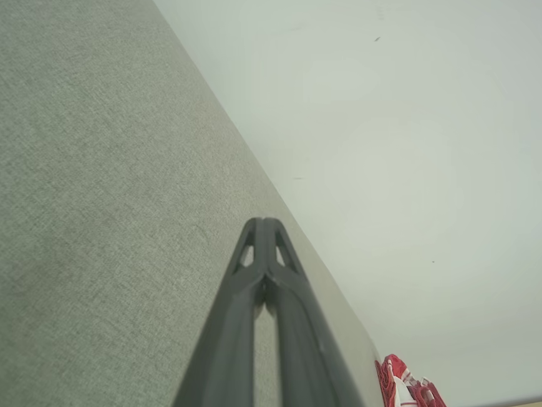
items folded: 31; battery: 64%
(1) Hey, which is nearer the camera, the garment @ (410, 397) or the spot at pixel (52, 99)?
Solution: The spot at pixel (52, 99).
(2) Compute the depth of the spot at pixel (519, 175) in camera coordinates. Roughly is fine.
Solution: 67 centimeters.
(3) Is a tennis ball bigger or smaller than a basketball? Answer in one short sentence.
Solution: A tennis ball is smaller than a basketball.
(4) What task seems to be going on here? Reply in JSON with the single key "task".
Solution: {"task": "unclear, perhaps approaching a crumpled cloth-like item"}
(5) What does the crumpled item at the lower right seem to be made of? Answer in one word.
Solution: Fabric
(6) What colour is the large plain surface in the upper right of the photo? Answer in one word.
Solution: White
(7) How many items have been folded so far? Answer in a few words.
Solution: 31 items
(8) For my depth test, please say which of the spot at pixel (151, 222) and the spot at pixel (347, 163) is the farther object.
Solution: The spot at pixel (347, 163).
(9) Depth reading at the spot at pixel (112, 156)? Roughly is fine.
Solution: 20 centimeters.
